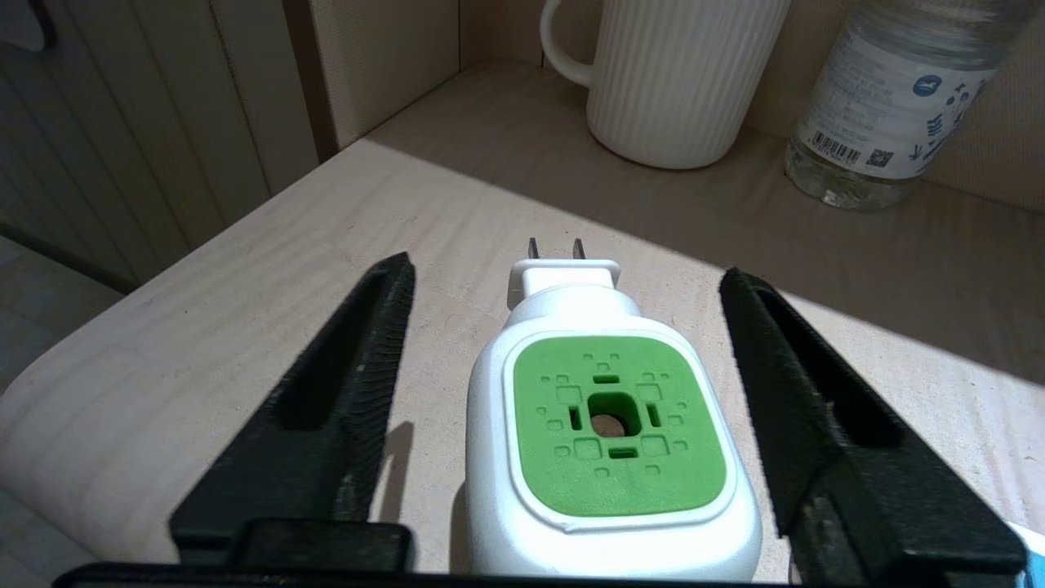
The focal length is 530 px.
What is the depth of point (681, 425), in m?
0.089
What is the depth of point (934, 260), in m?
0.263
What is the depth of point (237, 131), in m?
0.657
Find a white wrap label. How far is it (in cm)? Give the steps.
Pixel: (887, 98)
Endpoints: (821, 75), (950, 132)
Apparent span = √((950 − 821)² + (132 − 75)²) = 141 px
Real span ≈ 6.5 cm
Distance = focal length × real span / apparent span = 530 × 6.5 / 141 = 24.4 cm
